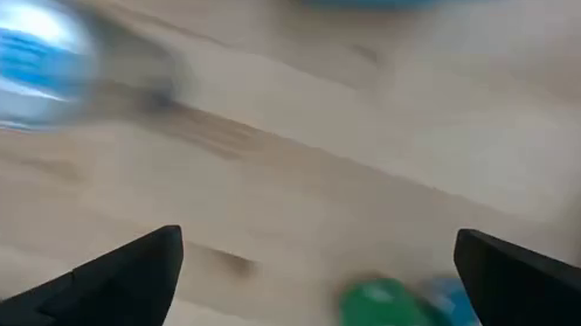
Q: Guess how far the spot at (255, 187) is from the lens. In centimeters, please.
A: It's about 26.9 cm away.
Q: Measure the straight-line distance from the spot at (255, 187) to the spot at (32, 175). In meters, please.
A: Close to 0.156 m.
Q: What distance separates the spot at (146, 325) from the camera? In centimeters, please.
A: About 8.4 cm.
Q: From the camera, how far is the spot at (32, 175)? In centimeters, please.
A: Approximately 25.8 cm.
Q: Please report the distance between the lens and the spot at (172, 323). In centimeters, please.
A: It's 28.2 cm away.
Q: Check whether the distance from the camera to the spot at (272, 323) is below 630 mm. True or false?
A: True.
